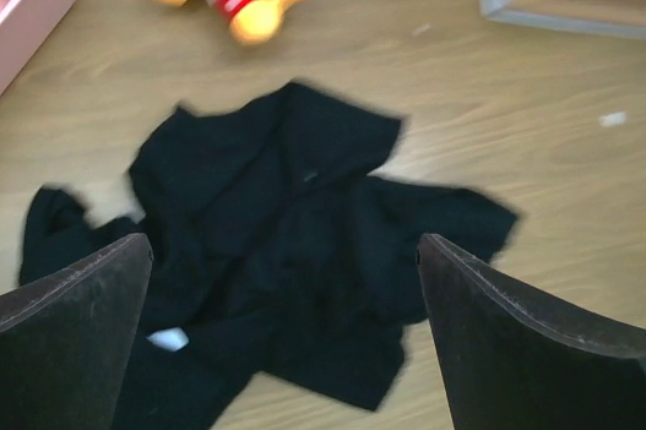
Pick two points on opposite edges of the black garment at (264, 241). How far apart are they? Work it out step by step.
Real size ~ 25.9 cm
Endpoints: (210, 117), (333, 397)
Size in pixels = sqrt((333 - 210)**2 + (397 - 117)**2) = 306 px
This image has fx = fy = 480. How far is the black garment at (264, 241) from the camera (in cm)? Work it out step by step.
Depth = focal length * real size / size in pixels = 480 * 25.9 / 306 = 40.6 cm
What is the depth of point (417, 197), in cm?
44.5
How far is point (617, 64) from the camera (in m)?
0.541
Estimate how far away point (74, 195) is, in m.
0.364
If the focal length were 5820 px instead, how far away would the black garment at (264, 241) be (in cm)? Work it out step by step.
Depth = focal length * real size / size in pixels = 5820 * 25.9 / 306 = 492.6 cm
